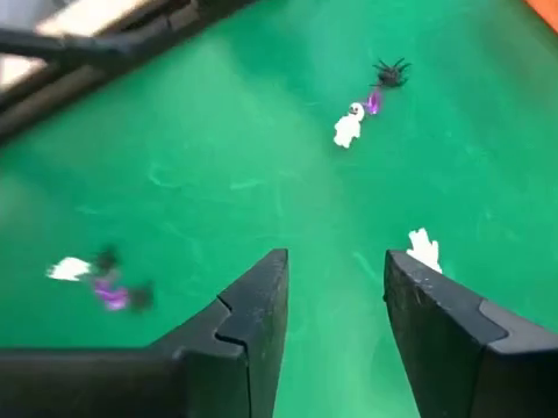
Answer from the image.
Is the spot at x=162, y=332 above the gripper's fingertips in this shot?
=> no
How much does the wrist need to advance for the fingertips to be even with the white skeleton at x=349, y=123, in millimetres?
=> 205mm
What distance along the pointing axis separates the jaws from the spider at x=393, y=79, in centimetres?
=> 22.5cm
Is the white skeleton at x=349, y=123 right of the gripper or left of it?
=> right
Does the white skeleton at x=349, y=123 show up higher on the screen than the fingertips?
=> yes
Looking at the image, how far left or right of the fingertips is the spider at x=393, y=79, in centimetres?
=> right by 5.6cm
